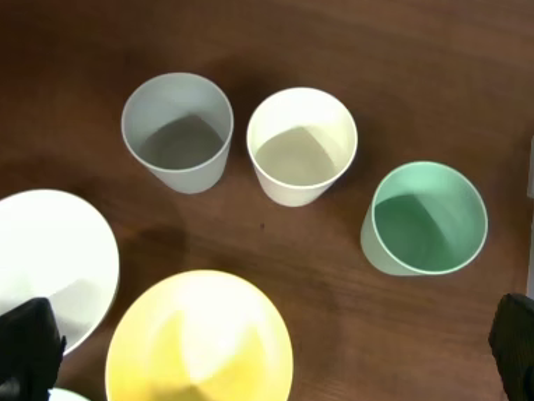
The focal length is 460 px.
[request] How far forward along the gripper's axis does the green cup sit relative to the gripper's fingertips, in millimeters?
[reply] 238 mm from the fingertips.
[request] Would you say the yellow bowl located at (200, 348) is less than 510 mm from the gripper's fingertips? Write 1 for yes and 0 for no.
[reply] 1
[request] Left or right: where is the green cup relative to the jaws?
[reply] Looks like right.
